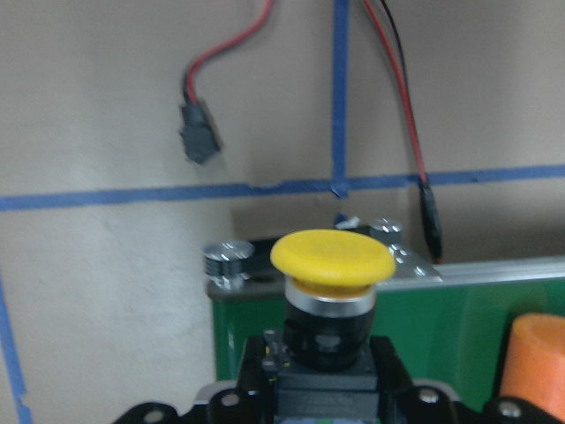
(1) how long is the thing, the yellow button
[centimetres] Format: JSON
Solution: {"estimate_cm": 3.8}
